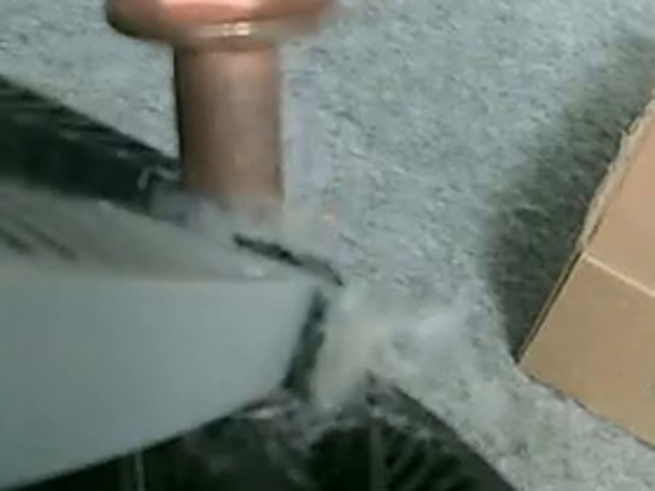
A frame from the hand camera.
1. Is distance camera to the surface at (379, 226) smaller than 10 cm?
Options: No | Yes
No
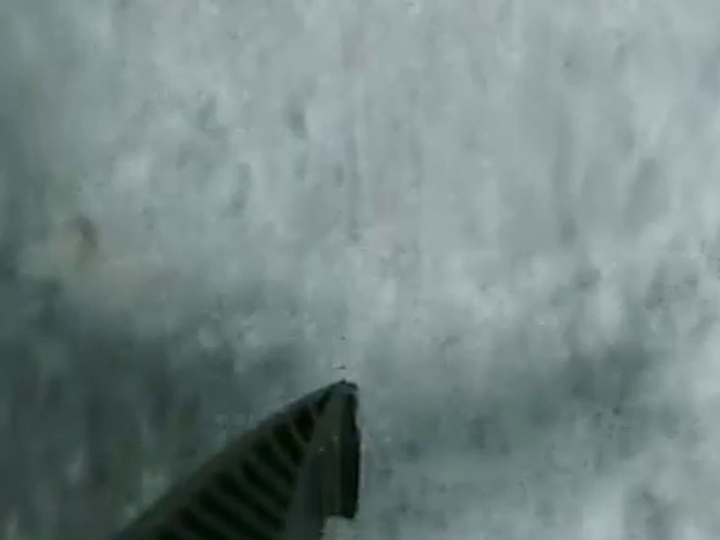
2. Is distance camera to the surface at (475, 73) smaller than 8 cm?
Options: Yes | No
No
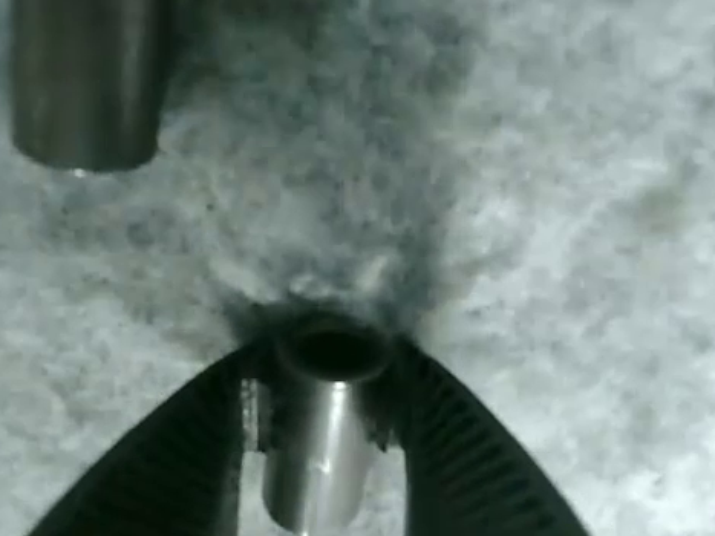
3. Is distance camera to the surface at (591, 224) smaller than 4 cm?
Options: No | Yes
No
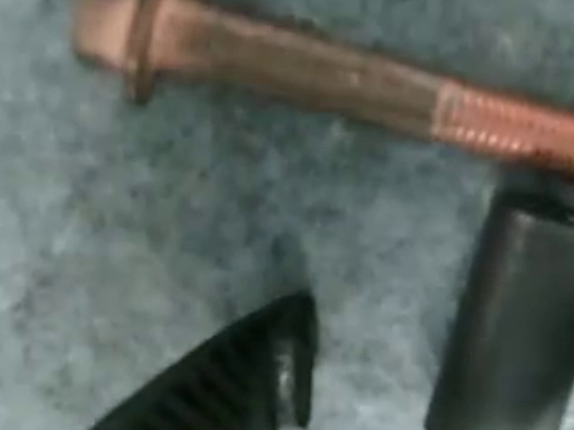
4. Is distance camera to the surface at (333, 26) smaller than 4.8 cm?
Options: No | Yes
No
